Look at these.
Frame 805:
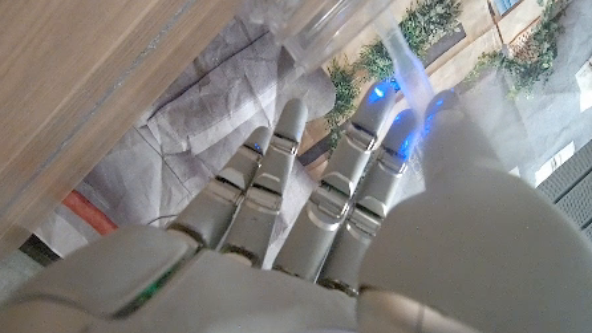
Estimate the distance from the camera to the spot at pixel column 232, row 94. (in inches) 26.8 inches.
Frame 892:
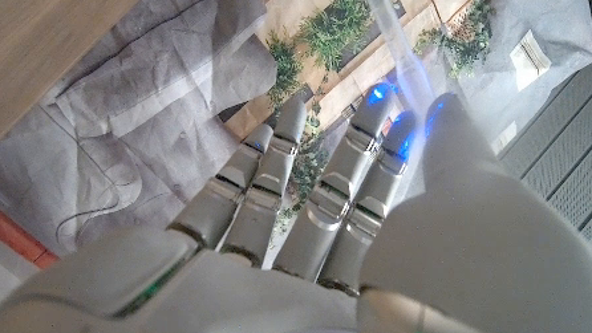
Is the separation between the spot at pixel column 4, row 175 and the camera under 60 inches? Yes.
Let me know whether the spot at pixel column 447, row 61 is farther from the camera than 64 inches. No.
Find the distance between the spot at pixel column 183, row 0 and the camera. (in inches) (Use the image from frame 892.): 24.6 inches or so.
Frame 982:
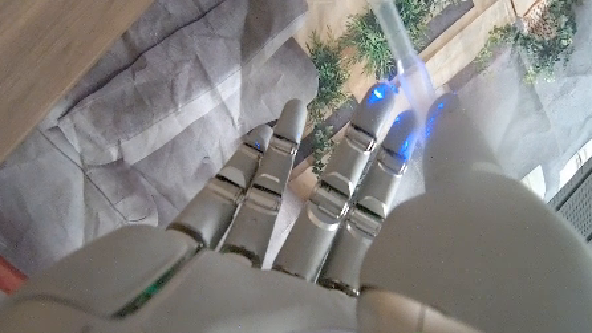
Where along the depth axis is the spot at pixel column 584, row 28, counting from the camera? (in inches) Looks like 24.5 inches.
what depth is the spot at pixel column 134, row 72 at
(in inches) Maybe 19.6 inches.
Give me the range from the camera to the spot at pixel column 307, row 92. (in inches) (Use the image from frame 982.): Close to 20.9 inches.
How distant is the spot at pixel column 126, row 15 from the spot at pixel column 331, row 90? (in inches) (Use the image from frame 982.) Best guess: 12.6 inches.
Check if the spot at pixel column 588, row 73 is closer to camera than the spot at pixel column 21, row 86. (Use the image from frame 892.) No.
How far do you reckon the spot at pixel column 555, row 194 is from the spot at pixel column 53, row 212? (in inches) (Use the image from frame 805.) Just about 83.2 inches.
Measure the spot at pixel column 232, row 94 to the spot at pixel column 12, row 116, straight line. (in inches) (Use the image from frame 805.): Approximately 17.2 inches.
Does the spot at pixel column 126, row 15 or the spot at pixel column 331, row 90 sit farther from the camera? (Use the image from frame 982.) The spot at pixel column 331, row 90, I'd say.
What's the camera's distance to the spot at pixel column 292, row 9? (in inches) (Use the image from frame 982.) Its depth is about 20.1 inches.
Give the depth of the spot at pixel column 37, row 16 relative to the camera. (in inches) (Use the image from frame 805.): It's roughly 8.2 inches from the lens.
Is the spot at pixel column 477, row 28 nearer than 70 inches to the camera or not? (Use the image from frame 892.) Yes.
